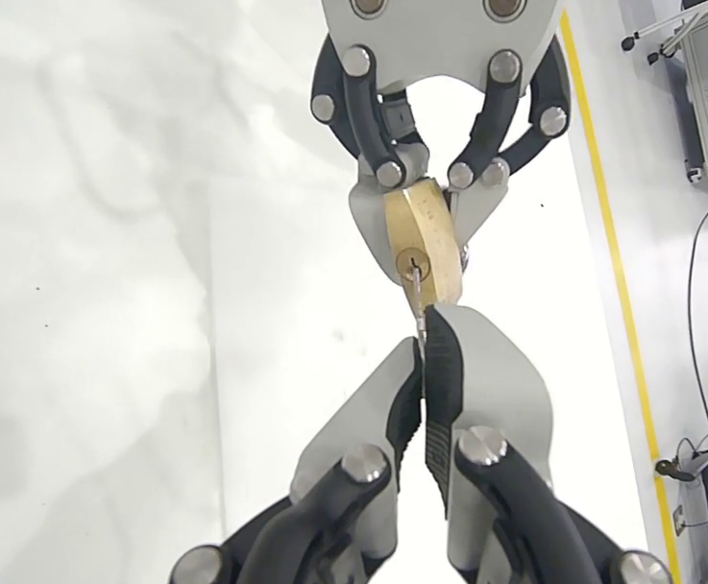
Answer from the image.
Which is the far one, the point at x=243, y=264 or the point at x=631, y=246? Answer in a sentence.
Of the point at x=243, y=264 and the point at x=631, y=246, the camera is farther from the point at x=631, y=246.

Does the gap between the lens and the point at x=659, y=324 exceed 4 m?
no

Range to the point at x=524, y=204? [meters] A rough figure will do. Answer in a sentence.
Along the camera's viewing axis, the point at x=524, y=204 is 0.4 m out.

